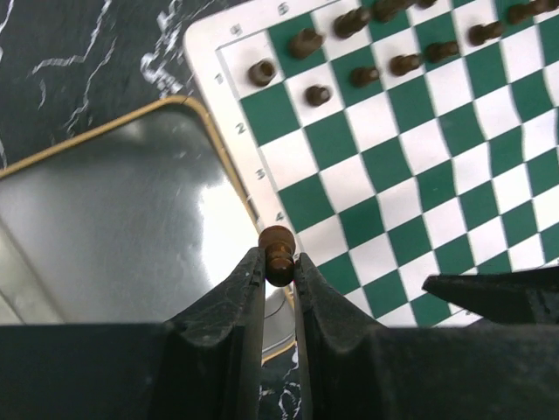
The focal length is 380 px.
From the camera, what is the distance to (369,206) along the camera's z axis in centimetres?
31.3

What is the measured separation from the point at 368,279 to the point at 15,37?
0.31 meters

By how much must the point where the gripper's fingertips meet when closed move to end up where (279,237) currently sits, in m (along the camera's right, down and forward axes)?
(0.000, -0.008, 0.005)

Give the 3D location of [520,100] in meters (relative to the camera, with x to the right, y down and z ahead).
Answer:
(0.210, -0.095, 0.323)

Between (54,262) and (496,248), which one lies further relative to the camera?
(496,248)

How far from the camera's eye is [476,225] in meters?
0.34

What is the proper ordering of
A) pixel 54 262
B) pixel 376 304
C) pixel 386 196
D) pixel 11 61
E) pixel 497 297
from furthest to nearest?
1. pixel 376 304
2. pixel 386 196
3. pixel 54 262
4. pixel 11 61
5. pixel 497 297

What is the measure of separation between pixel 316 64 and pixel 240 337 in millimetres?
251

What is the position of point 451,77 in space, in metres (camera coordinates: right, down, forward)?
(0.140, -0.108, 0.305)

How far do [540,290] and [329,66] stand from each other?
0.20m

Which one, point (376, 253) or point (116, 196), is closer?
point (116, 196)

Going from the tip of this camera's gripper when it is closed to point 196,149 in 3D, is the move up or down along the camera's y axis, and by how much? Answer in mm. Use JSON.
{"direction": "up", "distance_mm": 63}

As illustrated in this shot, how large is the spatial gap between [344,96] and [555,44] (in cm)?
19.9

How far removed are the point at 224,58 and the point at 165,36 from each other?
0.04 metres

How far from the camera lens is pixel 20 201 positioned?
25.7 centimetres

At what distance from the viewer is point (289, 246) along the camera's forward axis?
151mm

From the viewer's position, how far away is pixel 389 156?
30.8 cm

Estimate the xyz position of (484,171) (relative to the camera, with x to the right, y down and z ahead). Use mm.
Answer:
(182, -34, 331)

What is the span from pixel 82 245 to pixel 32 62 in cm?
12.4

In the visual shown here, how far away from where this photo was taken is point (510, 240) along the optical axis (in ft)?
1.16

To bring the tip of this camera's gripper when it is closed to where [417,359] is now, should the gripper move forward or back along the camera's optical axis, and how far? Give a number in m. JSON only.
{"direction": "back", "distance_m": 0.118}

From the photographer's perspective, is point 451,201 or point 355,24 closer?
point 355,24

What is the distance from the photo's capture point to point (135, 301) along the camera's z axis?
0.944 ft

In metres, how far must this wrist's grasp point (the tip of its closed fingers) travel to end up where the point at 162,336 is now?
0.11

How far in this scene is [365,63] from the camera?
0.29m

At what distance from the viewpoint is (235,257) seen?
0.30m

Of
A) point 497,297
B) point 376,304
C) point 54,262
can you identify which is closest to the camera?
point 497,297
